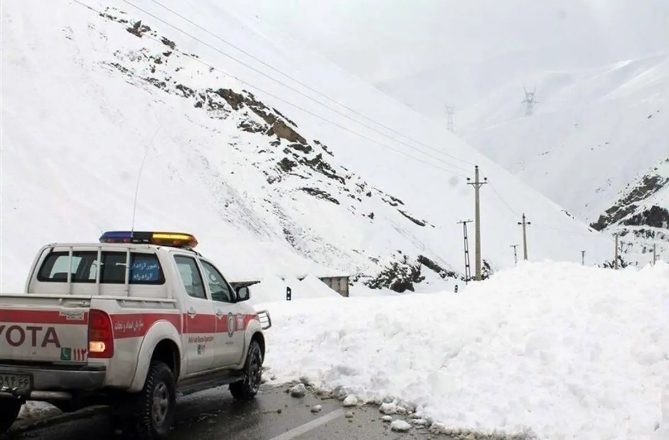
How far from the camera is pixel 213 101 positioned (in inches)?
2248

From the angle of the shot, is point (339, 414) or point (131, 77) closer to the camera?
point (339, 414)

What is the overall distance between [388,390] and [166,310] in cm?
333

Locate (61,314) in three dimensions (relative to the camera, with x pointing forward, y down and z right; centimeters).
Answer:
(569, 84, -243)

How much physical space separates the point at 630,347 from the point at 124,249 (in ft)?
21.1

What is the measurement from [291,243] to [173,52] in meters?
25.1

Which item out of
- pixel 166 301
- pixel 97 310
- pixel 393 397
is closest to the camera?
pixel 97 310

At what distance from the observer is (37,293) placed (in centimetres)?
667

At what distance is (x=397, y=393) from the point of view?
327 inches

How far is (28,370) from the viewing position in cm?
571

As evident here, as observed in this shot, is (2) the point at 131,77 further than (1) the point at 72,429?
Yes

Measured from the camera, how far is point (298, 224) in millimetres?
50406

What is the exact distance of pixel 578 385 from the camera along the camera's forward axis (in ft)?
24.4

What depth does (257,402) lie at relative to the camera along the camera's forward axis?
849cm

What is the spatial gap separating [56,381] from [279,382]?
447cm

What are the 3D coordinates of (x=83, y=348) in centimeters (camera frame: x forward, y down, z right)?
(567, 114, -222)

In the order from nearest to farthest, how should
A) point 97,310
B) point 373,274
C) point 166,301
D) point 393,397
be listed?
point 97,310, point 166,301, point 393,397, point 373,274

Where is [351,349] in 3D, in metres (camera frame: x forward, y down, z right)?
(9.82, 1.99, 0.26)

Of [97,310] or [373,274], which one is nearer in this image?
[97,310]

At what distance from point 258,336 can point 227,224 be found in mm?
33368

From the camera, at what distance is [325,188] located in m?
57.6

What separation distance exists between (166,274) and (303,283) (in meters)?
29.7

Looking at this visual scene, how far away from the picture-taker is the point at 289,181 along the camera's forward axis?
54281 millimetres
